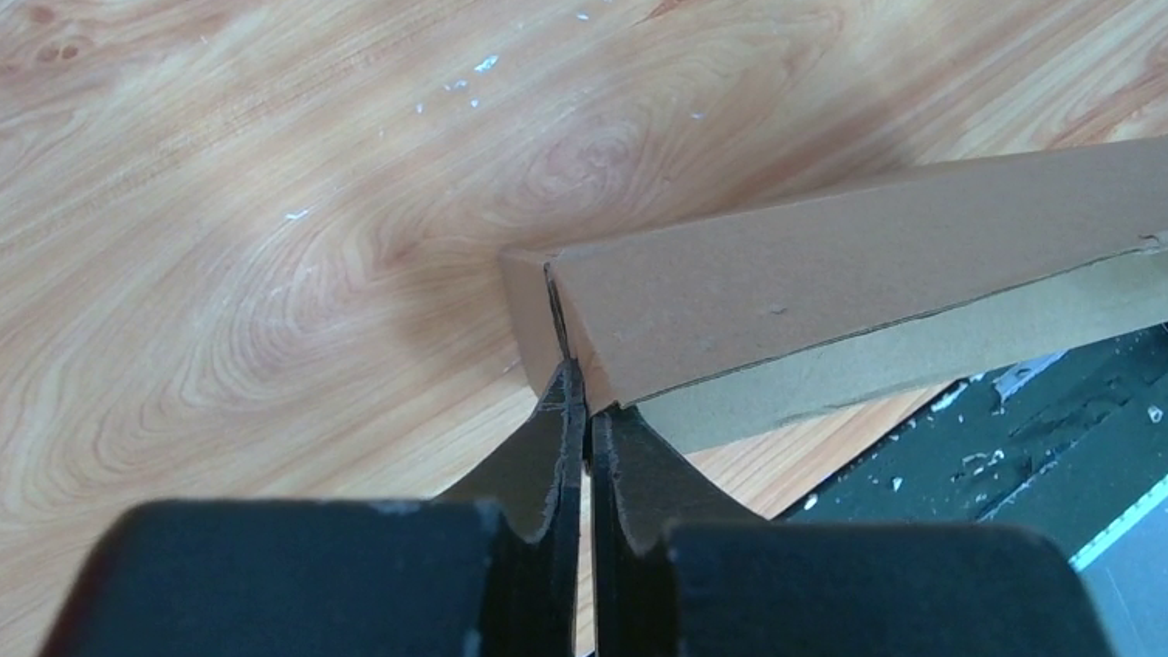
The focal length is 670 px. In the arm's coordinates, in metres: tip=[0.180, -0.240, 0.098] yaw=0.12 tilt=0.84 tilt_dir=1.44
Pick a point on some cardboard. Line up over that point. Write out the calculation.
Cardboard: pixel (744, 319)
Spot straight below the gripper: (529, 335)
Offset right in the picture ≈ 0.021 m
Offset up in the picture ≈ 0.016 m
Picture right, in the arm's axes = (cos(yaw), sin(yaw)) = (cos(0.12), sin(0.12)) = (0.993, 0.120)
Picture up, in the arm's axes = (-sin(yaw), cos(yaw)) = (-0.120, 0.993)
Move = offset right × picture right + offset up × picture up = 0.021 × (0.993, 0.120) + 0.016 × (-0.120, 0.993) = (0.019, 0.018) m
Target = tip + move = (0.180, -0.240) + (0.019, 0.018) = (0.199, -0.222) m
Distance to move = √(0.019² + 0.018²) = 0.026 m
Lined up already (within 0.02 m)? 0.026 ≥ 0.02, so no
